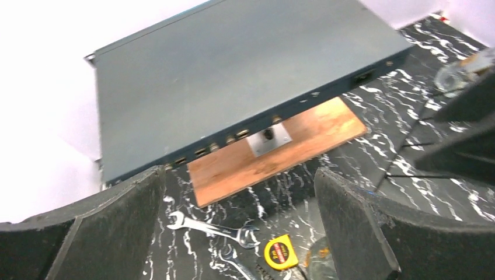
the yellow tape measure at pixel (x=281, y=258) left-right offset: Right 7.5 cm.
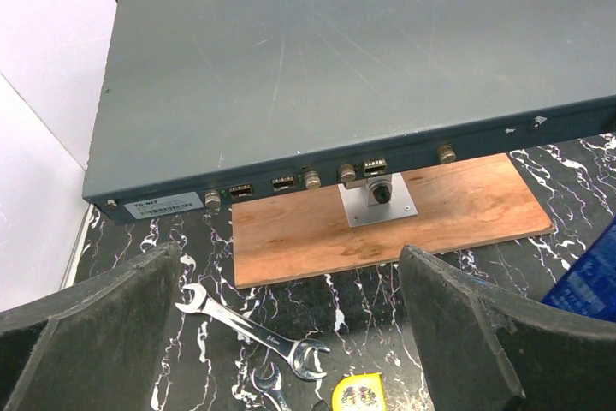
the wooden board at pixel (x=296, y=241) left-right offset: Right 0.6 cm.
